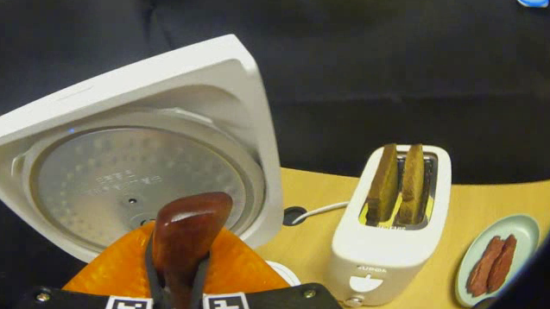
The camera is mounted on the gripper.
Query: If I'm looking through this camera, how far away is the wooden spoon seen at column 184, row 237? In cm, please. Digits only.
Result: 9.1
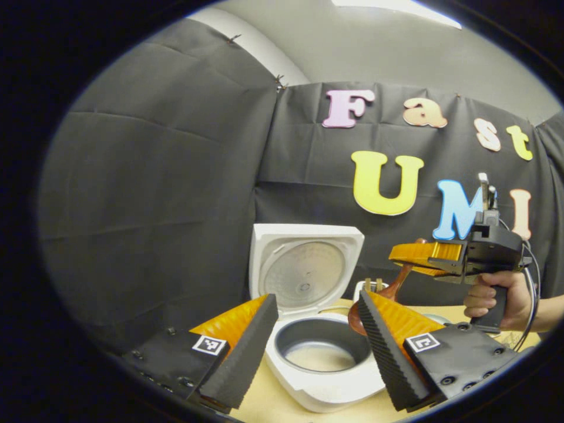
Query: If I'm looking through this camera, how far away is the rice cooker seen at column 319, row 353? In cm, please. Digits only.
Result: 36.9
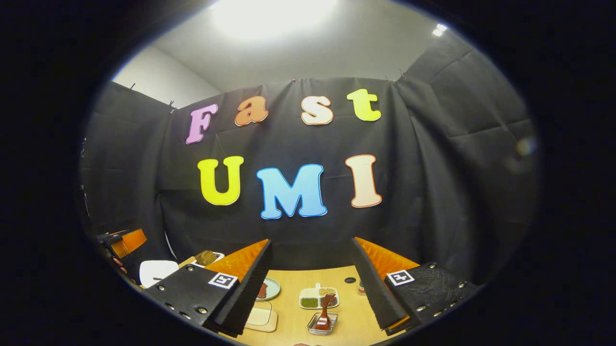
Query: If I'm looking through this camera, how far away is the spot at column 240, row 189? In cm, please. Digits only.
Result: 77.3
